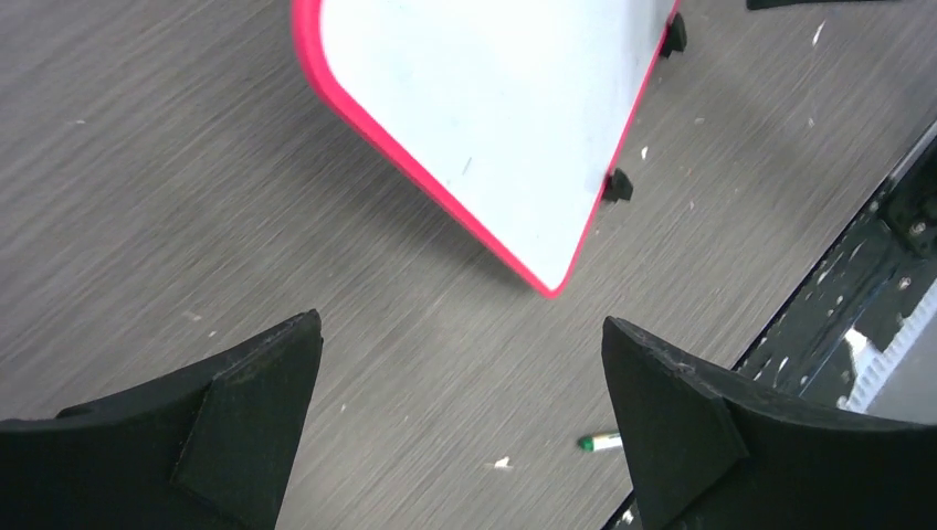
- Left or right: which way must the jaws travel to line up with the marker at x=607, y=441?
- Right.
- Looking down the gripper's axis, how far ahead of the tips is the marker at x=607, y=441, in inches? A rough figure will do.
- 2 in.
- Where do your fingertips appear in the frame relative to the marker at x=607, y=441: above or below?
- Above.
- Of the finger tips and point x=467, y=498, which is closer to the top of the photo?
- The finger tips.
